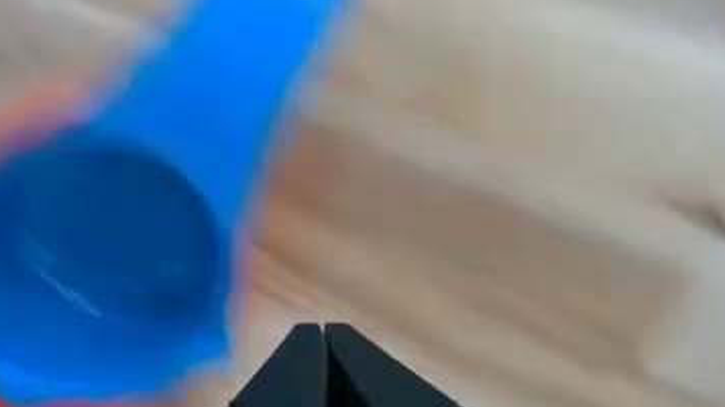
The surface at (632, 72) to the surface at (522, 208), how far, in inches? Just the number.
1.9

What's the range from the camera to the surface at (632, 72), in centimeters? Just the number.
20.3

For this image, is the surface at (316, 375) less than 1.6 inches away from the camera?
no

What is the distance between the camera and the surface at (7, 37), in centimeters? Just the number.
23.3

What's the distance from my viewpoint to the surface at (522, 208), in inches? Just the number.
8.3

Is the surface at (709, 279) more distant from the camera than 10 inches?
no

